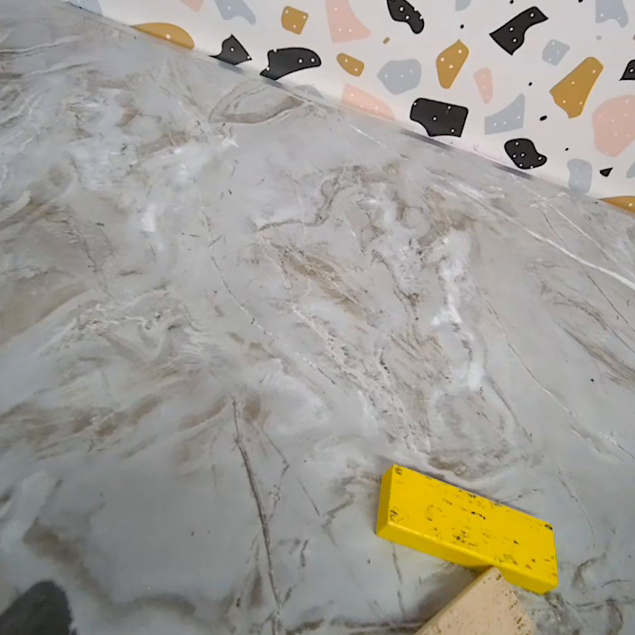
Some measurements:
Along its longest axis, the yellow-green block at x=436, y=519 measures 9.2 cm.
The estimated width of the yellow-green block at x=436, y=519 is 3.2 cm.
